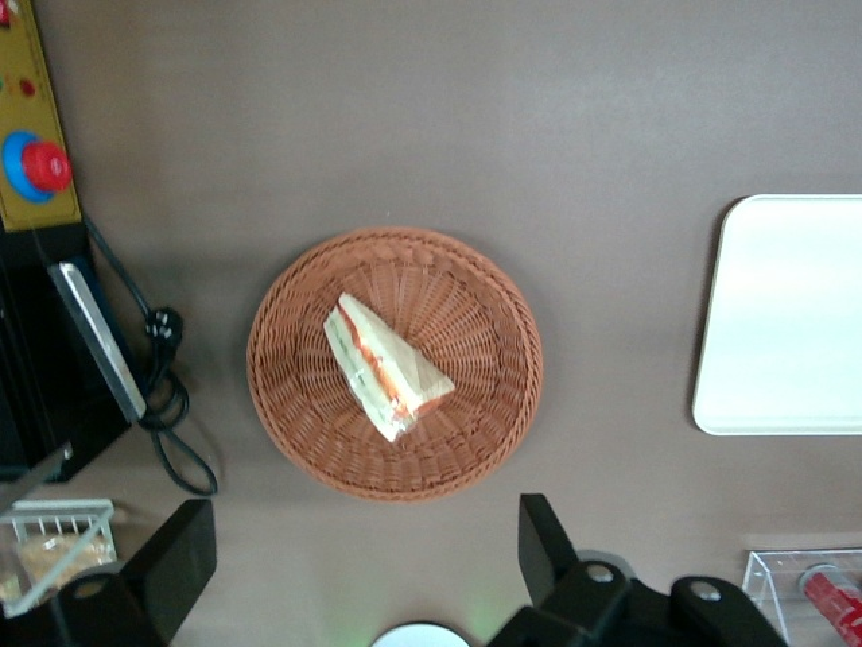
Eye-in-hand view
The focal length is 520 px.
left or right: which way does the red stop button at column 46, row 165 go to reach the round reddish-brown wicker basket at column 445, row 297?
right
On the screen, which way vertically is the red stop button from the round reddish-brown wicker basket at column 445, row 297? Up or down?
up
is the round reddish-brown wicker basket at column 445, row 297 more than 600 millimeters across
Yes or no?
no
